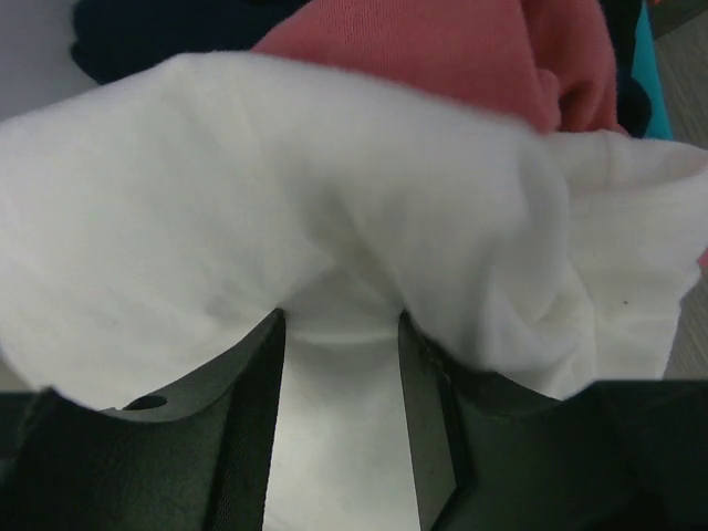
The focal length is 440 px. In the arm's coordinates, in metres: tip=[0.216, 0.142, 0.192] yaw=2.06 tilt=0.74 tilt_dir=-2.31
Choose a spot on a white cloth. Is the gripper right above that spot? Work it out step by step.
White cloth: pixel (205, 193)
Going straight down, the gripper lands at: (345, 321)
Error right in the picture ≈ -0.037 m
Error up in the picture ≈ 0.043 m
Picture right, in the arm's axes = (cos(yaw), sin(yaw)) = (cos(2.06), sin(2.06)) = (-0.470, 0.883)
Picture up, in the arm's axes = (-sin(yaw), cos(yaw)) = (-0.883, -0.470)
Move = error right * picture right + error up * picture up = -0.037 * (-0.470, 0.883) + 0.043 * (-0.883, -0.470) = (-0.021, -0.053) m
Target = tip + move = (0.216, 0.142) + (-0.021, -0.053) = (0.195, 0.089) m
Distance to move = sqrt((-0.021)^2 + (-0.053)^2) = 0.057 m
Lined up (within 0.02 m)? 0.057 >= 0.02, so no
